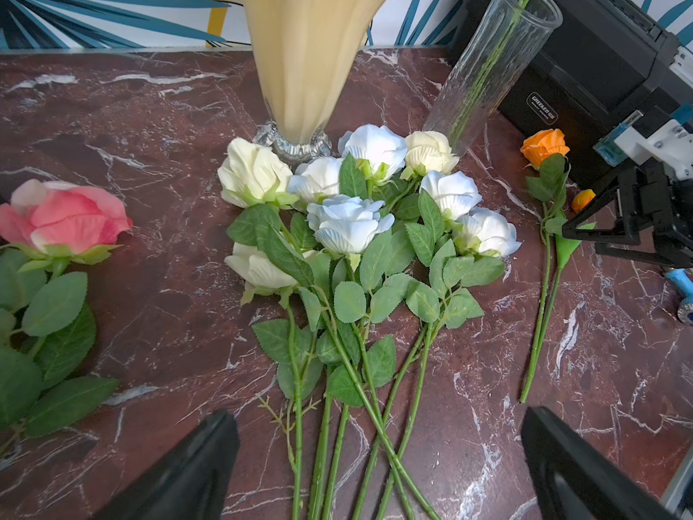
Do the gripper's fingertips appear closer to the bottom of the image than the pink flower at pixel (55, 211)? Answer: Yes.
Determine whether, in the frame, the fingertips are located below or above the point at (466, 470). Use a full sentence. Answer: The fingertips appear above the point at (466, 470) in the frame.
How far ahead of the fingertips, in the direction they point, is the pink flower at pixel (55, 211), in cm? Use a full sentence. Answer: For the fingertips to be even with the pink flower at pixel (55, 211), the arm must advance 15.6 cm.
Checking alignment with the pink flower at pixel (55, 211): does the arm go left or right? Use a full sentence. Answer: To line up with the pink flower at pixel (55, 211), the gripper must shift left.
